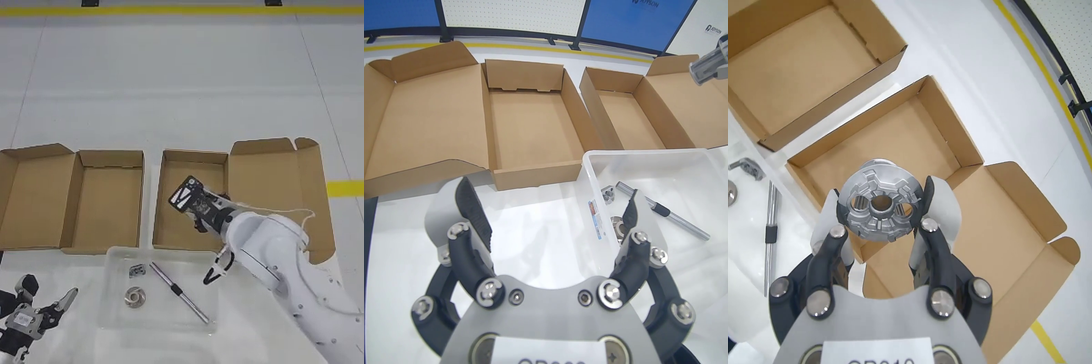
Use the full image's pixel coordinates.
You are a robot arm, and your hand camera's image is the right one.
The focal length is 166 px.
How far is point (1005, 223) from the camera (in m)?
0.324
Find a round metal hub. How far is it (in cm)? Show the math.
Position in the image: (879, 193)
Edge pixels: (860, 237), (902, 168)
Span in pixels = sqrt((902 - 860)**2 + (237 - 168)**2) = 81 px
Physical span ~ 5.5 cm
Depth = focal length * physical span / span in pixels = 166 * 5.5 / 81 = 11.3 cm
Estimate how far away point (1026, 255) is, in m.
0.310
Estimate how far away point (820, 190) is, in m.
0.325
